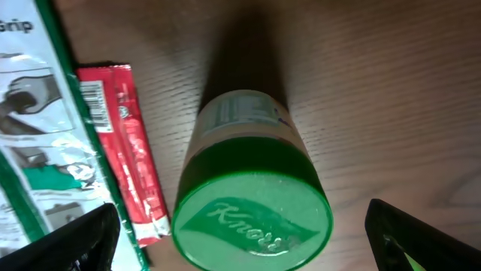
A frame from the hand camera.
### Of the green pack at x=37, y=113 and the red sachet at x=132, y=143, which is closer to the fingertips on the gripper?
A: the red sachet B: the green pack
A

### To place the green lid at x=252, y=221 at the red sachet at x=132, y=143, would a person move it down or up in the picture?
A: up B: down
A

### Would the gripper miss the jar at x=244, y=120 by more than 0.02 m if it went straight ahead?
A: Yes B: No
A

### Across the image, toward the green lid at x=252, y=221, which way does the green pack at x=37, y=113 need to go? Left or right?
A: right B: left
A

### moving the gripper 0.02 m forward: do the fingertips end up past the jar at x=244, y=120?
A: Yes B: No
B

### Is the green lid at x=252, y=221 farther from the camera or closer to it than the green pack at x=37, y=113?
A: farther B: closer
B

